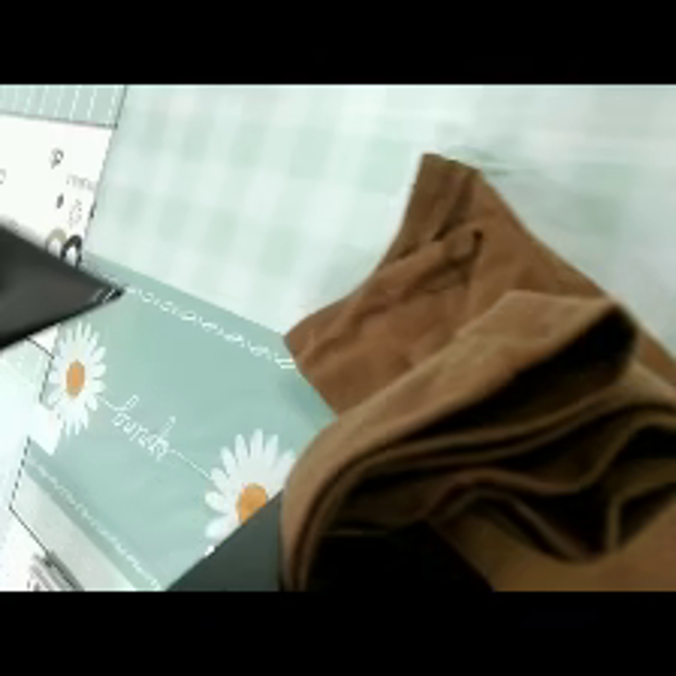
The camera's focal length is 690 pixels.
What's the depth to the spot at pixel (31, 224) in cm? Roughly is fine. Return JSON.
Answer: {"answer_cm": 90}
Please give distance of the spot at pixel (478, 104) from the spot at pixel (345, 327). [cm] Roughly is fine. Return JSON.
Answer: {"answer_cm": 17}
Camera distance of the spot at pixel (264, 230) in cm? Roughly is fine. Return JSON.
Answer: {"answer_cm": 58}
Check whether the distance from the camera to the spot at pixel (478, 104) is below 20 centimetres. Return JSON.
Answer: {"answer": false}
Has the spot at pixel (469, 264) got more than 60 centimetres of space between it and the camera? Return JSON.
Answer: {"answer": false}
